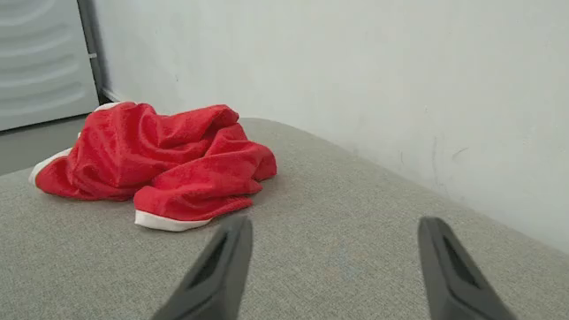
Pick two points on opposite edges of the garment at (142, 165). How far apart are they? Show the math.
Real size ≈ 21.7 cm
Opposite edges: (41, 162), (276, 171)
Apparent size = √((276 − 41)² + (171 − 162)²) = 235 px
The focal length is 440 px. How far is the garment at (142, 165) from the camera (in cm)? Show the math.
Depth = focal length × real size / apparent size = 440 × 21.7 / 235 = 40.6 cm
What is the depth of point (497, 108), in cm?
51.7
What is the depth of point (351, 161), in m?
0.535
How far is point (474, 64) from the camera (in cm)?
52.1
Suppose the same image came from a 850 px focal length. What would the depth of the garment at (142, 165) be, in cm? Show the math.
Depth = focal length × real size / apparent size = 850 × 21.7 / 235 = 78.5 cm
